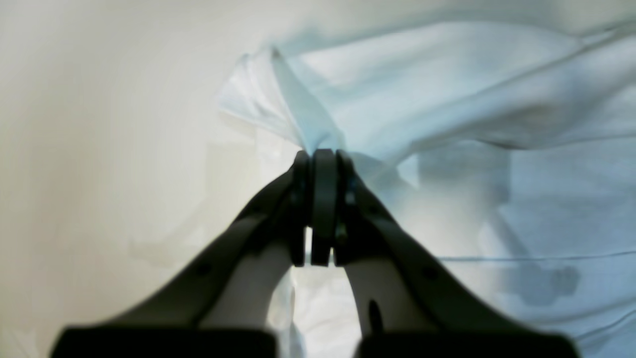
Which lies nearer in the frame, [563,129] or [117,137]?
[563,129]

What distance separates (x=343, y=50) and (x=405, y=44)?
0.101 ft

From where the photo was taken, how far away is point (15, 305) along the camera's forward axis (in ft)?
0.80

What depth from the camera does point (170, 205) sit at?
18.5cm

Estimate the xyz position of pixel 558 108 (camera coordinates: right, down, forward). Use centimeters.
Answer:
(10.9, -3.4, 12.4)

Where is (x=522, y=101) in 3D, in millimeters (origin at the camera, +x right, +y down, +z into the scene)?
(93, -38, 125)

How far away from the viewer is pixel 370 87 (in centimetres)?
14.1

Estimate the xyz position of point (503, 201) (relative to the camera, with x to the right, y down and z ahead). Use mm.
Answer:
(93, 10, 139)

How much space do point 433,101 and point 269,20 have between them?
97 millimetres

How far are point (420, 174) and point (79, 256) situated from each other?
0.868ft

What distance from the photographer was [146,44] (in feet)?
0.53

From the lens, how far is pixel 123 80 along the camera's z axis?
170 mm

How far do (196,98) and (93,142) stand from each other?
0.09 metres

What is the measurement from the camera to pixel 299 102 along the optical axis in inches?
5.66

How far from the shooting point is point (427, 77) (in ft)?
0.44

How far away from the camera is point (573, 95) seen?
12.1cm

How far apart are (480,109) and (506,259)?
0.08 m

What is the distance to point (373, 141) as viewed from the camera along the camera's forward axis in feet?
0.47

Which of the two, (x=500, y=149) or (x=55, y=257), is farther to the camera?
(x=55, y=257)

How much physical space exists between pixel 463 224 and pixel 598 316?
85 millimetres
